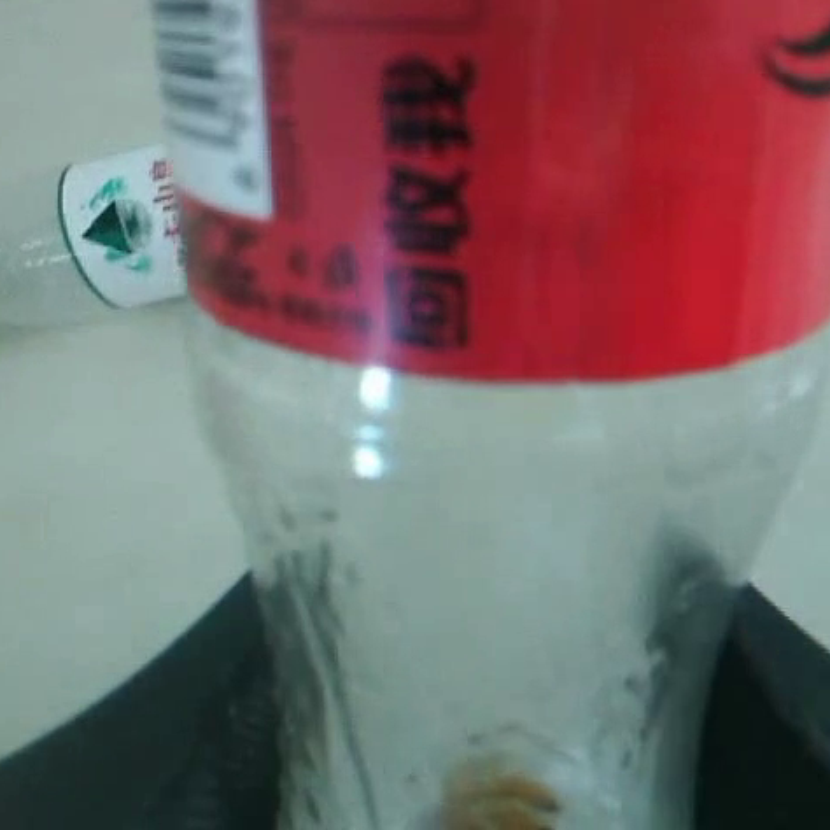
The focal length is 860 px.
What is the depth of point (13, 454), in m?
0.371
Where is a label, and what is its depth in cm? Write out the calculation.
Position in the image: (119, 221)
Edge pixels: (110, 159), (134, 306)
Span in pixels = sqrt((134 - 110)**2 + (306 - 159)**2) = 149 px
Physical span ~ 5.8 cm
Depth = focal length * physical span / span in pixels = 860 * 5.8 / 149 = 33.5 cm
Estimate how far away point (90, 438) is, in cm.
36.8
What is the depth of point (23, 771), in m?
0.066
